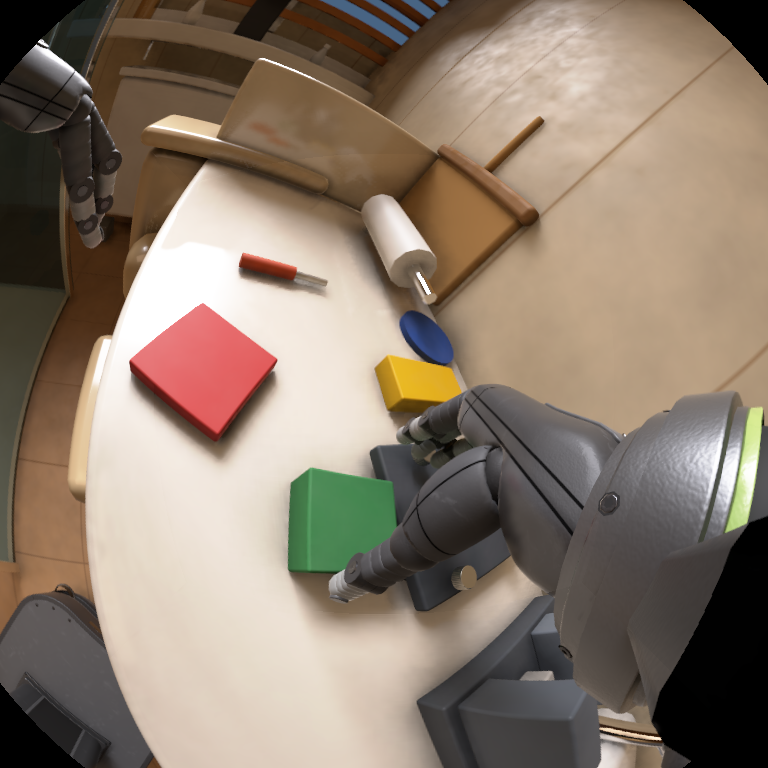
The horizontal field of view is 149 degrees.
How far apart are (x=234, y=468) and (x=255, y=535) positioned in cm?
4.3

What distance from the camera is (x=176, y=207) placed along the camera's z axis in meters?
0.240

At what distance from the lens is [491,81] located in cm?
35.4

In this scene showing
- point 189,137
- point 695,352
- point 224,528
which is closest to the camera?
point 224,528

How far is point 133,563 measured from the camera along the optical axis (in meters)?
0.092

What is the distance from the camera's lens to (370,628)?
0.148 m

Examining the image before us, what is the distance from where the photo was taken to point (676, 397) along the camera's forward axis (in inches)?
7.22

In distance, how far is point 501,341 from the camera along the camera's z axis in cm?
35.6

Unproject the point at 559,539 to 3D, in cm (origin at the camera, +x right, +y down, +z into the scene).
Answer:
(3.3, 2.9, 4.3)

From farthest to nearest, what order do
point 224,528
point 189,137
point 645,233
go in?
point 189,137 > point 645,233 > point 224,528

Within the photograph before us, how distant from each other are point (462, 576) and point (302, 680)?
0.126 meters

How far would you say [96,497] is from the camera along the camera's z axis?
96mm

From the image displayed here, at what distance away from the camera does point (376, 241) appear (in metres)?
0.404

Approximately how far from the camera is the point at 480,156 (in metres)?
0.388

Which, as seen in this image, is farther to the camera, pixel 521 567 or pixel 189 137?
pixel 189 137

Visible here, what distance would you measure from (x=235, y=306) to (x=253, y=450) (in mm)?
130

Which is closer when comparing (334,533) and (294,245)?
(334,533)

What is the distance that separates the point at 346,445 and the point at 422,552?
15.3 centimetres

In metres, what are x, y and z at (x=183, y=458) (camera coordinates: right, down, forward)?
(-0.120, 0.045, 0.143)

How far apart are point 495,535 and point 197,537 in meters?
0.241

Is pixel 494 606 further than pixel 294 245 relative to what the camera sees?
No

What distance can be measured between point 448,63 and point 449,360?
88.1cm

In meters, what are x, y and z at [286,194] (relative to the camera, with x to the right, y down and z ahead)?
(-0.165, -0.321, 0.406)
